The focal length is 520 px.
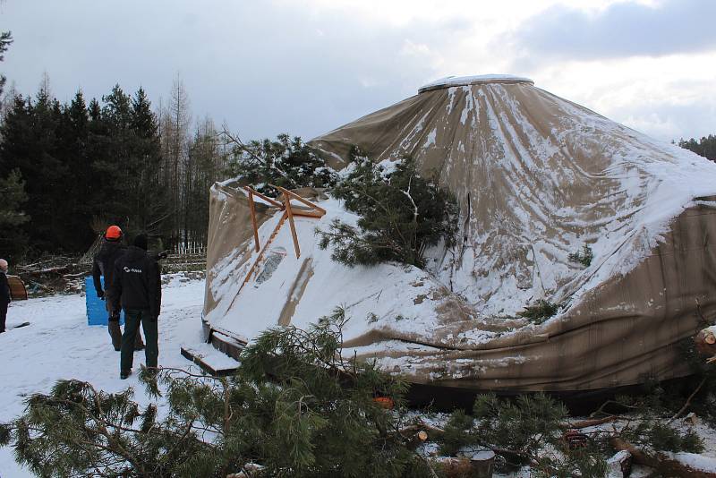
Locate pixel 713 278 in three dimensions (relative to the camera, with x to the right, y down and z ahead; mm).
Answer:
(2612, 292, 3818)

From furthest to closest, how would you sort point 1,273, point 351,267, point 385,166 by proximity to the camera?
point 1,273 → point 385,166 → point 351,267

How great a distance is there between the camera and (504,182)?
16.8 ft

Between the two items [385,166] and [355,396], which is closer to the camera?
[355,396]

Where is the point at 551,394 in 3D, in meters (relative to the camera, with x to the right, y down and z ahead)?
(1.40, 1.12, 3.75)

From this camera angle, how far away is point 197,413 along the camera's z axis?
98.5 inches

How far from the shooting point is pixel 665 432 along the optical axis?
9.95 ft

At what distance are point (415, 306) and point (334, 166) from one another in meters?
3.19

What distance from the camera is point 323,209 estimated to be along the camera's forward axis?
568cm

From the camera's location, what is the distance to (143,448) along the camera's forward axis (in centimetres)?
242

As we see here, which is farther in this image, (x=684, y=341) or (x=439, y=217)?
(x=439, y=217)

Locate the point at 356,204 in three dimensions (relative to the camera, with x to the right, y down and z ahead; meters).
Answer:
(-0.01, -0.35, 5.26)

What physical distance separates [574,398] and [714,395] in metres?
1.06

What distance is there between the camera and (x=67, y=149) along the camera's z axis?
21.0 m

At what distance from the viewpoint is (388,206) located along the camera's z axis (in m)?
4.83

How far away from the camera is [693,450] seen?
9.70 feet

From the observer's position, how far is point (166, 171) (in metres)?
30.4

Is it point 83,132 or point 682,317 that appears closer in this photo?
point 682,317

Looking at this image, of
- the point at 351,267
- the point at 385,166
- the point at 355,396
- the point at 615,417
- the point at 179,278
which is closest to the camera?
the point at 355,396

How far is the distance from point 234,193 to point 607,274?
4874mm

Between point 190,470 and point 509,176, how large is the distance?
13.2ft

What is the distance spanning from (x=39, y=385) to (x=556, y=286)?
5042 millimetres

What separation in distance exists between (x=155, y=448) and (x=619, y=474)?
2.56m
